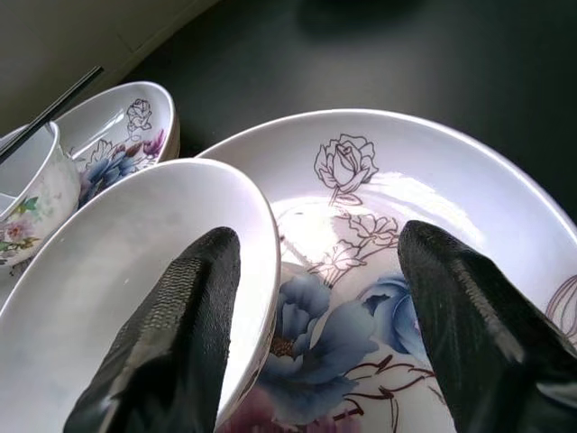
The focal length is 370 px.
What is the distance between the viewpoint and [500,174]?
136mm

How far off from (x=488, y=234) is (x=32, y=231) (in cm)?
26.3

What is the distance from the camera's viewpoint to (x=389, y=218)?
6.64 inches

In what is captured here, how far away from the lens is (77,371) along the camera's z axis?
0.161 m

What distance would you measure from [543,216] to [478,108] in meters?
0.088

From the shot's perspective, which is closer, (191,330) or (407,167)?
(191,330)

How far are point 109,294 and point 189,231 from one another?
1.96 inches

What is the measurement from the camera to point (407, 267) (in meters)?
0.103

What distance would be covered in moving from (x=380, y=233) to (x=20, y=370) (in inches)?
6.44

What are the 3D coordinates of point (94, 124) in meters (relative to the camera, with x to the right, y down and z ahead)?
(-0.169, -0.078, 0.317)

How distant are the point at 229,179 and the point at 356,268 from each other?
0.225ft

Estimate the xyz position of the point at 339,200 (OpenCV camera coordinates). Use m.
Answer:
(0.026, -0.006, 0.184)

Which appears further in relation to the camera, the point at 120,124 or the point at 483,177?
the point at 120,124

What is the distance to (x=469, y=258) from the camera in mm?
75

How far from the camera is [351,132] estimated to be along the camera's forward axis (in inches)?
6.95

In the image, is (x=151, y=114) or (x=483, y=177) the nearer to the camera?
(x=483, y=177)

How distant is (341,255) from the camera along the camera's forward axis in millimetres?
170

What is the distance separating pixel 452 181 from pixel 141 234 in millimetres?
145

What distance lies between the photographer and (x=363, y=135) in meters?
0.174

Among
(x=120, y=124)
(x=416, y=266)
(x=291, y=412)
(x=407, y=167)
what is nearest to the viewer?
(x=416, y=266)

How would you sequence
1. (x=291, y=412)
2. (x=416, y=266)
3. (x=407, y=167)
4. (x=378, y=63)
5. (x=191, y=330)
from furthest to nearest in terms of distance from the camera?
(x=378, y=63)
(x=407, y=167)
(x=291, y=412)
(x=416, y=266)
(x=191, y=330)

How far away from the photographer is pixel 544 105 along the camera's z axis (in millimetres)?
175

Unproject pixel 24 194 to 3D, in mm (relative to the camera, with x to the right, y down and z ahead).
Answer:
(-161, -12, 222)
